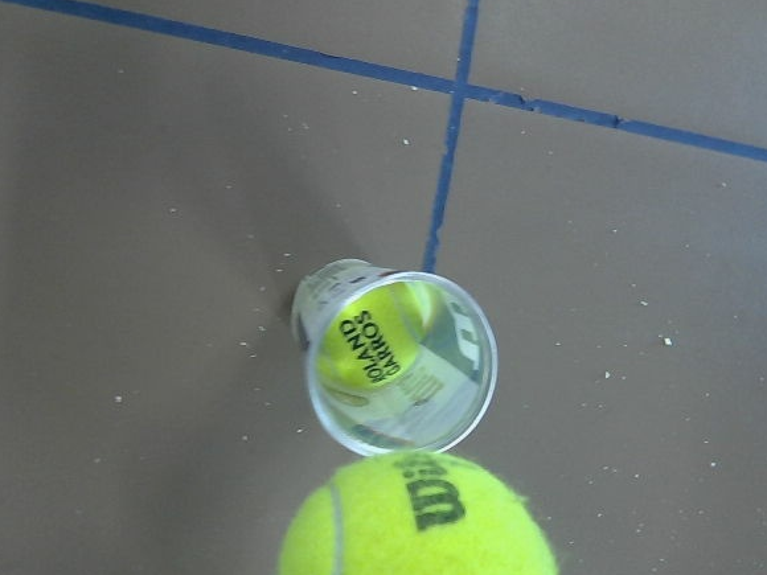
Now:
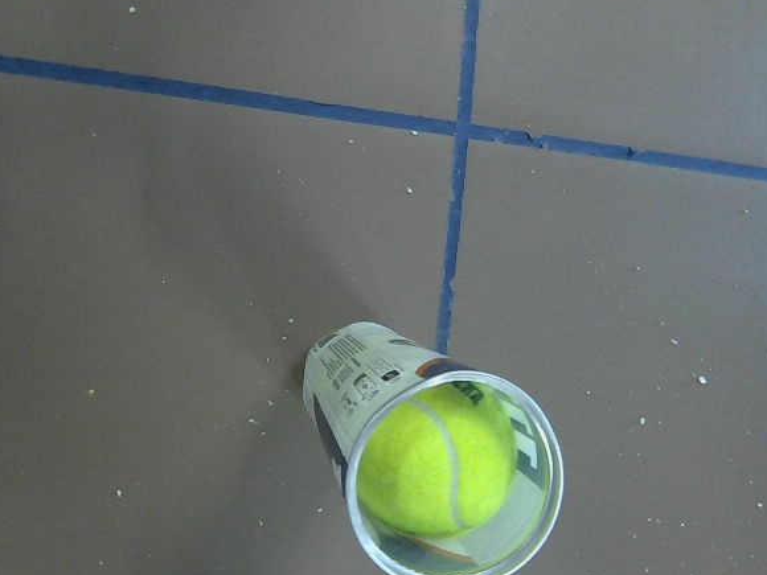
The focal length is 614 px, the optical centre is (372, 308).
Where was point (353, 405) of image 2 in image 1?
[324, 303]
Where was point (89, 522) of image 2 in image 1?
[94, 420]
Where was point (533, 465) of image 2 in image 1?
[475, 368]
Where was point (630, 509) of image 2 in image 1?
[589, 456]
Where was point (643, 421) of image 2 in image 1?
[608, 375]
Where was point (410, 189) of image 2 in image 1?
[406, 141]
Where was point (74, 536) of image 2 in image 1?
[81, 431]
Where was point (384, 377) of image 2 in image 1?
[352, 281]
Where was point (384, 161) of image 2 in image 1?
[383, 113]
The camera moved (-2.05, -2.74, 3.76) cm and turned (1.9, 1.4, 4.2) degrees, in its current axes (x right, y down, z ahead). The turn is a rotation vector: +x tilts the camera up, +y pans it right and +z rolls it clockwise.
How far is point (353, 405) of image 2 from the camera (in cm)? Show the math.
In image 1: (324, 303)
Lens distortion: small
Without the rotation = (324, 303) rotated by (-1.9, -1.4, -4.2) degrees = (309, 327)
Parallax in y = 327 - 405 = -78 px
Pixels from centre = 327 - 308 = 19 px
Depth = (focal length · move down - pixels from centre · move ahead) / parallax = (614 · (-2.74) - 19 · 3.76) / (-78) = (-1682.36 - 71.44) / (-78) = -1753.8 / (-78) = 22.5 cm
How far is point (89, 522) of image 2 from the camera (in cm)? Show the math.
In image 1: (94, 420)
Lens distortion: small
Without the rotation = (94, 420) rotated by (-1.9, -1.4, -4.2) degrees = (84, 464)
Parallax in y = 464 - 522 = -58 px
Pixels from centre = 464 - 308 = 156 px
Depth = (focal length · move down - pixels from centre · move ahead) / parallax = (614 · (-2.74) - 156 · 3.76) / (-58) = (-1682.36 - 586.56) / (-58) = -2268.92 / (-58) = 39.1 cm
